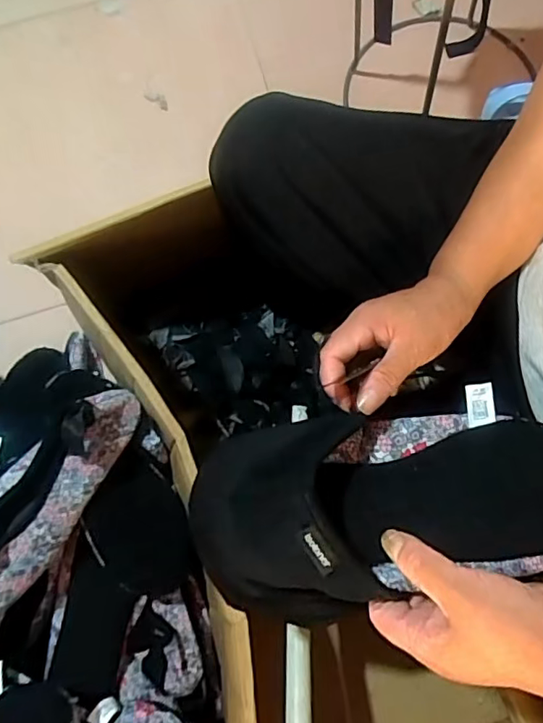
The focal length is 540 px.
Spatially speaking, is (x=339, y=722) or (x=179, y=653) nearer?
(x=179, y=653)

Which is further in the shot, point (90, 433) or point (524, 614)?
point (90, 433)

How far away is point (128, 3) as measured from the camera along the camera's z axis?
41.19 inches

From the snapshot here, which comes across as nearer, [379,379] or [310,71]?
[379,379]

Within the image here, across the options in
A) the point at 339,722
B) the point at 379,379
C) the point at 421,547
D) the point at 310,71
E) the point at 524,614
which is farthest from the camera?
the point at 310,71

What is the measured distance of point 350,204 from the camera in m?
0.442

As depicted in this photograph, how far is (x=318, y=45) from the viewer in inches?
46.77

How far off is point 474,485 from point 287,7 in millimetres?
1143

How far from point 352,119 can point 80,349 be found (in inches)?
18.70

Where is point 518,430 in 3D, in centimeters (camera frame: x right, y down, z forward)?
(18.0, 4.8, 38.2)

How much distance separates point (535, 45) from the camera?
2.889 ft

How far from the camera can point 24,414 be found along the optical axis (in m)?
0.730

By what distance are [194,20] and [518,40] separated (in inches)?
27.00

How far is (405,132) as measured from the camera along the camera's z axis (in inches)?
18.04

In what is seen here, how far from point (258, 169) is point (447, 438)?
0.878 feet

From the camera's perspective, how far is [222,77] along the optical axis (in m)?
1.205

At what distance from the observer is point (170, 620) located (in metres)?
0.680

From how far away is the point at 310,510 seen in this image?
356 mm

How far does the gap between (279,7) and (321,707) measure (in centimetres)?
127.6

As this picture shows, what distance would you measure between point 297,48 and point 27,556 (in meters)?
1.129

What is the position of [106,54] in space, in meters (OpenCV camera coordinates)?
(-0.350, -0.658, 1.111)

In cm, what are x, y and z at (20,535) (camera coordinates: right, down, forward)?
(-23.9, 16.1, 62.0)

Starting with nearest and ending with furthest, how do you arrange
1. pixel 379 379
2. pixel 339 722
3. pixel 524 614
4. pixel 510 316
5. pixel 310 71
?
pixel 524 614
pixel 379 379
pixel 510 316
pixel 339 722
pixel 310 71
